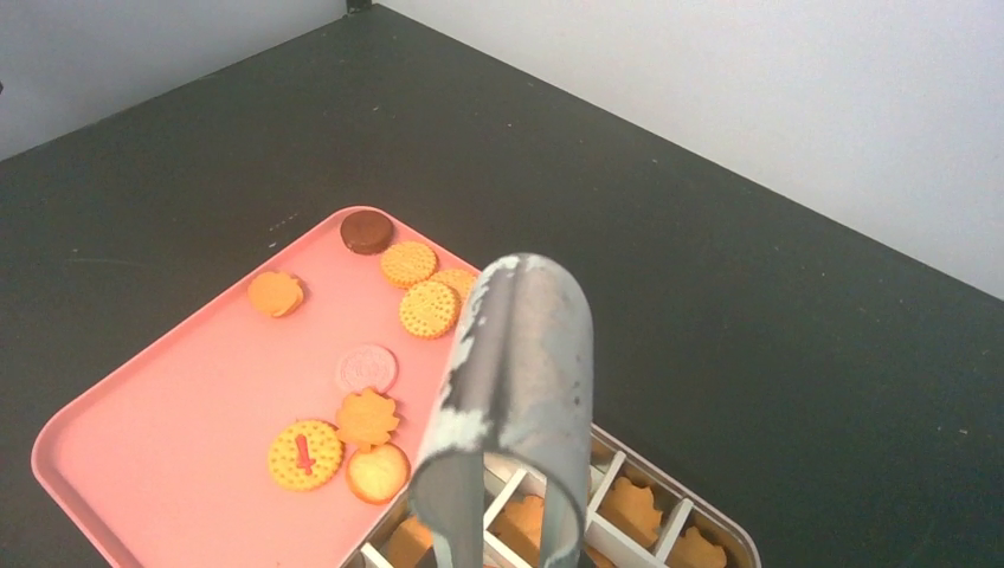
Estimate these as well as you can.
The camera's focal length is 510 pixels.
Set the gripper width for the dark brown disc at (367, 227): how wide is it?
1.8 inches

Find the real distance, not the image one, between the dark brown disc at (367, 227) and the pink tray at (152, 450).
9.0 inches

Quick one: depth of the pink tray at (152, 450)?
13.3 inches

